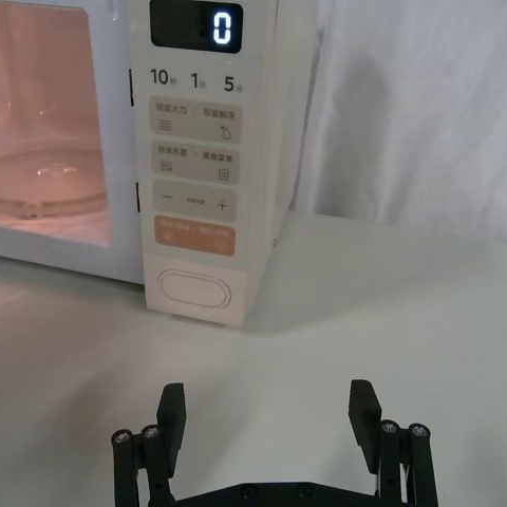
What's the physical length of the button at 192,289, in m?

0.056 m

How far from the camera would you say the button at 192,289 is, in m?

0.317 m

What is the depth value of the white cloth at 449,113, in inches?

20.8 in

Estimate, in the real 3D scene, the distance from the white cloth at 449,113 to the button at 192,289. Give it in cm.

42.3 cm

